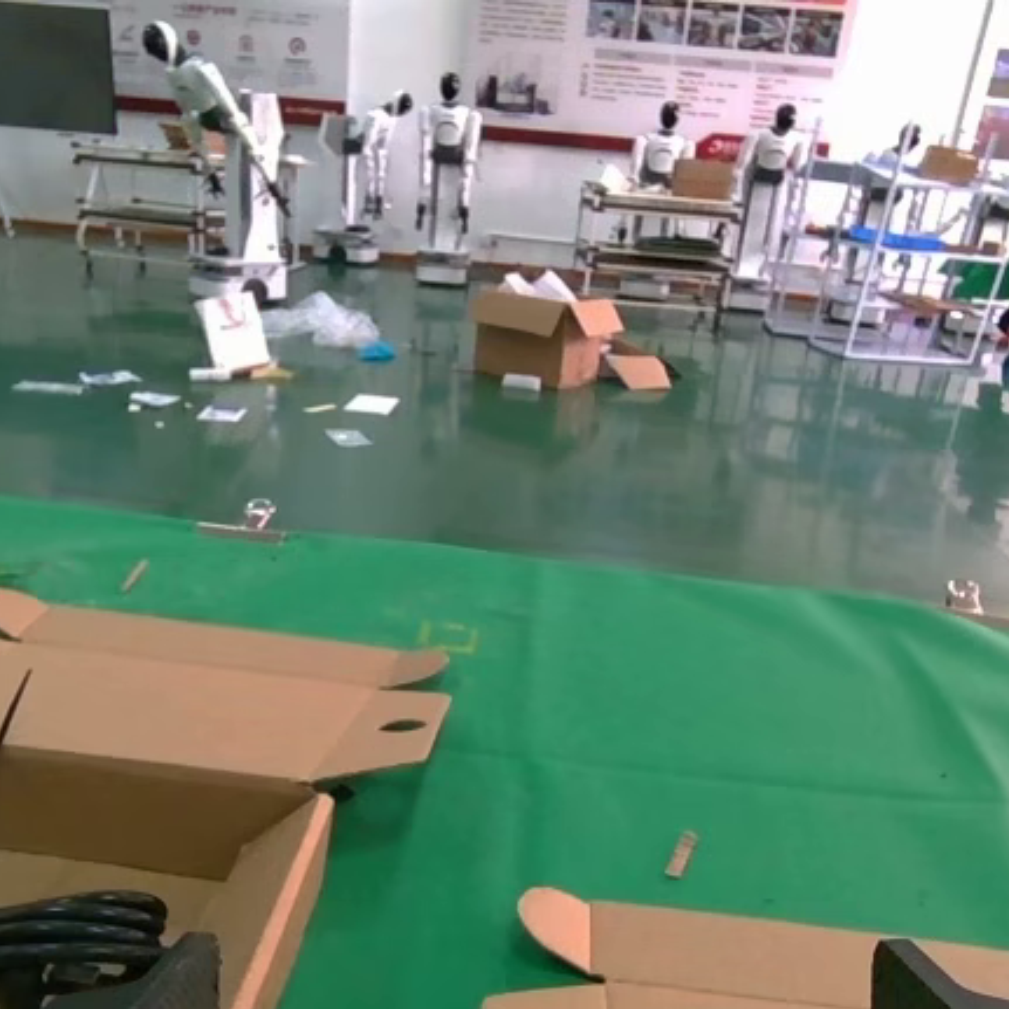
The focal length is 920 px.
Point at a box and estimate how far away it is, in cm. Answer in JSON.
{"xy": [541, 338], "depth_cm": 395.5}
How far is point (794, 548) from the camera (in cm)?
287.9
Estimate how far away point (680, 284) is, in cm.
544.4
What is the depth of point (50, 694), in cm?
47.0
